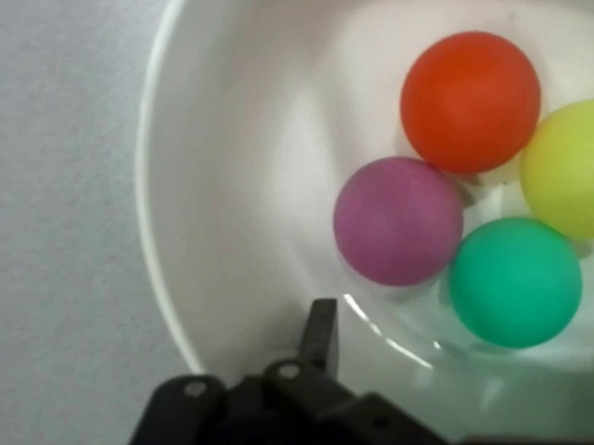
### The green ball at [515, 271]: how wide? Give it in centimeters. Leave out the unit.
3.7

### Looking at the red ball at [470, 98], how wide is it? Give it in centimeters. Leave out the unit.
3.8

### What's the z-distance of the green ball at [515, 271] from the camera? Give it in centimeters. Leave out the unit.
14.6

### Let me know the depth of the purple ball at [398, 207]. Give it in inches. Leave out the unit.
5.9

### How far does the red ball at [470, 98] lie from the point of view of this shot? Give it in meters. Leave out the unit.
0.140

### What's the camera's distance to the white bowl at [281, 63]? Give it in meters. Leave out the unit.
0.157

